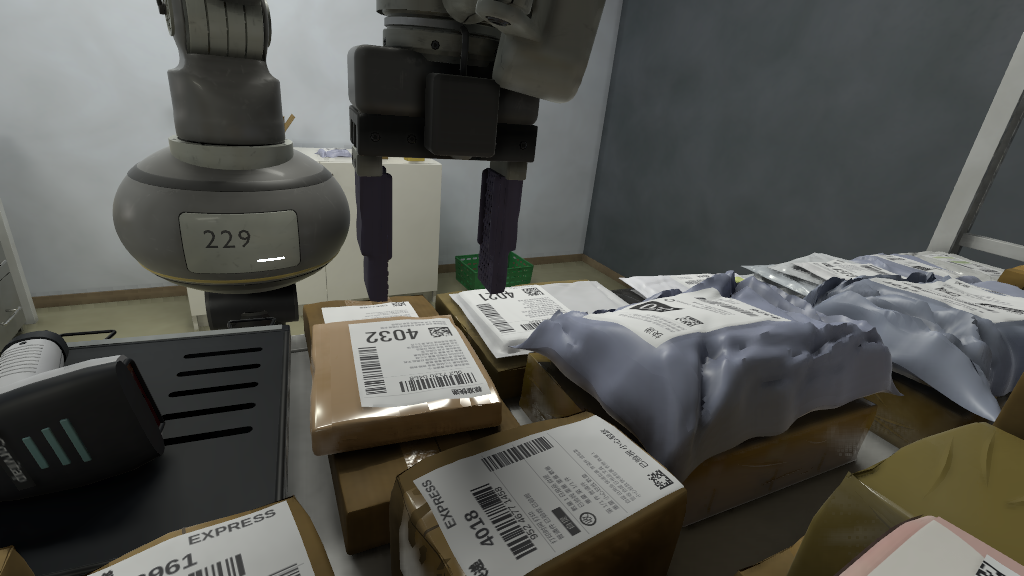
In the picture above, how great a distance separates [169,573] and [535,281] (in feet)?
10.29

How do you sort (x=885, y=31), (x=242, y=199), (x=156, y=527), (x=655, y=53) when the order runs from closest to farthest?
(x=156, y=527) < (x=242, y=199) < (x=885, y=31) < (x=655, y=53)

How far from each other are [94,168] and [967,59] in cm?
357.2

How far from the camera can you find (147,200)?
65.2cm

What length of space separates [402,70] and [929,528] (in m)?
0.25

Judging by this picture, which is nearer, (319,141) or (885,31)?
(885,31)

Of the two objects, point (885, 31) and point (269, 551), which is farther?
point (885, 31)

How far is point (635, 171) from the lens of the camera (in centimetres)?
317.8

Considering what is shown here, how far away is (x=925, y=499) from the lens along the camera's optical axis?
0.18 metres

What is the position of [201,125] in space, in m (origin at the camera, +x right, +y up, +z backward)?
(-0.425, 0.222, -0.662)

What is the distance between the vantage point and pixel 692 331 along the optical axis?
0.32 meters

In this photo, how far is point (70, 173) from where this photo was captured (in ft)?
7.28

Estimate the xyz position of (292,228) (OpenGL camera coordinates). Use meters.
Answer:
(-0.320, 0.087, -0.705)

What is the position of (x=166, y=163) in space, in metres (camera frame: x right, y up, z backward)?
(-0.484, 0.174, -0.677)

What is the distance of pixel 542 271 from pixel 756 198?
1503 millimetres

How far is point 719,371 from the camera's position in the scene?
0.30 m

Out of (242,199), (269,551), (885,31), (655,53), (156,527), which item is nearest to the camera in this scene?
(269,551)

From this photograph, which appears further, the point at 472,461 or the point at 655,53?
the point at 655,53

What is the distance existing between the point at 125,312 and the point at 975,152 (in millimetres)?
3227

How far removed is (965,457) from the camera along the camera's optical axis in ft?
0.66

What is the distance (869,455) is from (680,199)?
8.620ft

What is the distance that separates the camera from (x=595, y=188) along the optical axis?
3569 millimetres

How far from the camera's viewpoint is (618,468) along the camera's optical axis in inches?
9.53
